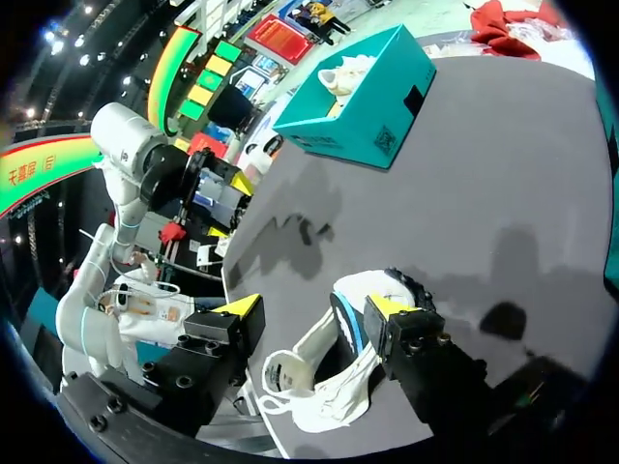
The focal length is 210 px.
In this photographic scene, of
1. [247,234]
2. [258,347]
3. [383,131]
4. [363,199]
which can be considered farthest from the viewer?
[247,234]

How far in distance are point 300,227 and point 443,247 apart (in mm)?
341

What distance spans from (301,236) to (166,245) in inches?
81.27

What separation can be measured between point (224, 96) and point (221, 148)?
6.568 ft

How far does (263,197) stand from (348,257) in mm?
531

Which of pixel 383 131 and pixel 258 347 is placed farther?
pixel 258 347

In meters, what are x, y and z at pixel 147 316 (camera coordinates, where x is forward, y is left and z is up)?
(0.869, 1.022, -0.581)

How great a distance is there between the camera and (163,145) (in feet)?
0.84

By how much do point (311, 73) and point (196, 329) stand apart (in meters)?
0.70

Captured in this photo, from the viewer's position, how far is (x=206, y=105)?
19.440 feet

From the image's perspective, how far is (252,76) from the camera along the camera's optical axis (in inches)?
227.37

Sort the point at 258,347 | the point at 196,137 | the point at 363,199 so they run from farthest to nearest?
the point at 196,137 → the point at 258,347 → the point at 363,199

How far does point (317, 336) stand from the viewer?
0.707 ft

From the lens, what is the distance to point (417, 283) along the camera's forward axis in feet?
0.75

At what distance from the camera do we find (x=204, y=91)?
553.3cm

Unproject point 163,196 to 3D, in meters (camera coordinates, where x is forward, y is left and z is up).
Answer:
(0.241, 0.215, 0.039)

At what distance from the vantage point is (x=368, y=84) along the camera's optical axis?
10.09 inches

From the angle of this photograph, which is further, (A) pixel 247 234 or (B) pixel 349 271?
(A) pixel 247 234

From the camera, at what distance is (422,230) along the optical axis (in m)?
0.26

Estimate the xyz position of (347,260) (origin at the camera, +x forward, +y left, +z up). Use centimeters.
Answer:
(34.5, -6.2, -6.4)

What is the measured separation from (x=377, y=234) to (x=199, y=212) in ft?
0.98

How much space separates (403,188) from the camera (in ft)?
1.00

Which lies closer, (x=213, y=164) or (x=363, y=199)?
(x=213, y=164)
